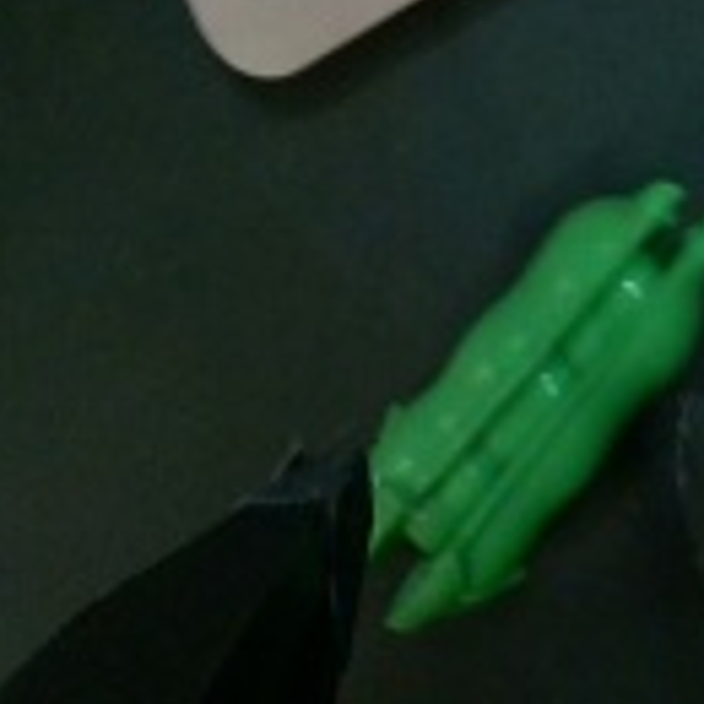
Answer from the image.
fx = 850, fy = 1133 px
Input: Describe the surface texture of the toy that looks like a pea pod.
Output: lengthwise ridges with bumps
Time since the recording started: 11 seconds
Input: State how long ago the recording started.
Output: 11 seconds
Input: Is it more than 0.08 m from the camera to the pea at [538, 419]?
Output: yep
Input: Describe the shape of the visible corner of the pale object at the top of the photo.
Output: rounded
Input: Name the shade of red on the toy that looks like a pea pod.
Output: The pod-like toy isn't red; it is bright green.
